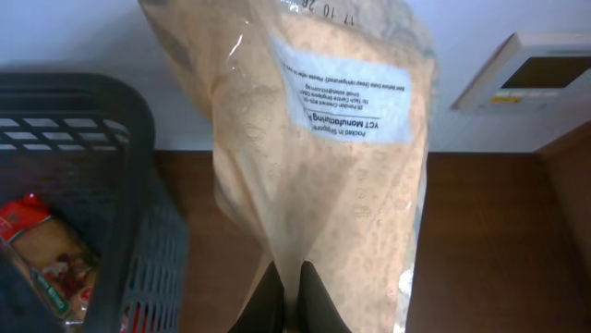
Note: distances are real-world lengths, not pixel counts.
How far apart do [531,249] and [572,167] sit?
0.16 metres

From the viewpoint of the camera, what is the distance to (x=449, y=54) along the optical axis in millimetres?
331

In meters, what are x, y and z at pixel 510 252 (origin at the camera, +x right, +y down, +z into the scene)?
(0.347, 0.139, 0.473)

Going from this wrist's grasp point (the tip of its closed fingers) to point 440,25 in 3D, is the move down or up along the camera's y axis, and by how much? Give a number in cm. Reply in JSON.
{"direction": "up", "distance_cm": 17.5}

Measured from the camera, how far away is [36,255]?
0.39 m

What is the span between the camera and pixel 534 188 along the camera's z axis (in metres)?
0.52

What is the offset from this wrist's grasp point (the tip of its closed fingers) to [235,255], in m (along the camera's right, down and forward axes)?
(-0.089, 0.103, 0.365)

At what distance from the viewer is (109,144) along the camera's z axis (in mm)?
311

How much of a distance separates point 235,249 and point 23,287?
28.8 centimetres

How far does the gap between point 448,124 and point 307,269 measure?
0.46 meters

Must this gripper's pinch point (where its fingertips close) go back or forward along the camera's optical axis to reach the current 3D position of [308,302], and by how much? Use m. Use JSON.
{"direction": "back", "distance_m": 0.028}

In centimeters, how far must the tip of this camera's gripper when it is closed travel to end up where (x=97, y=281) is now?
15.3

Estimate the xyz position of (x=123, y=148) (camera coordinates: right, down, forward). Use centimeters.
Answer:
(-18.0, -1.8, 31.7)

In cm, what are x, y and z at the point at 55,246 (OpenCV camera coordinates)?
(-31.9, 10.9, 39.9)

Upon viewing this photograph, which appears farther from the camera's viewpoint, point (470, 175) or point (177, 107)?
point (470, 175)

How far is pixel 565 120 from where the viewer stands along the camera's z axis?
449 millimetres

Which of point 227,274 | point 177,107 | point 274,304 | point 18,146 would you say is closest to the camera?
point 274,304

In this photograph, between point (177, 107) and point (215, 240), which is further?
point (215, 240)

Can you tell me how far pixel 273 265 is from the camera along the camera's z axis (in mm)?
91

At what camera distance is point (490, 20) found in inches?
11.46

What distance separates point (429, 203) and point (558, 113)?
0.718 feet

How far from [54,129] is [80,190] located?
0.15 metres

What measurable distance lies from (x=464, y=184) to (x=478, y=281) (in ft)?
0.53

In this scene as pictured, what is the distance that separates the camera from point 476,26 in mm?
297

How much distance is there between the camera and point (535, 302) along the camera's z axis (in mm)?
443

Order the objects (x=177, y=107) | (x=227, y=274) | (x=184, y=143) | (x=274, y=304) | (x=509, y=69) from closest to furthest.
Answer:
(x=274, y=304) < (x=509, y=69) < (x=177, y=107) < (x=227, y=274) < (x=184, y=143)

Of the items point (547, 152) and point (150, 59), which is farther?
point (547, 152)
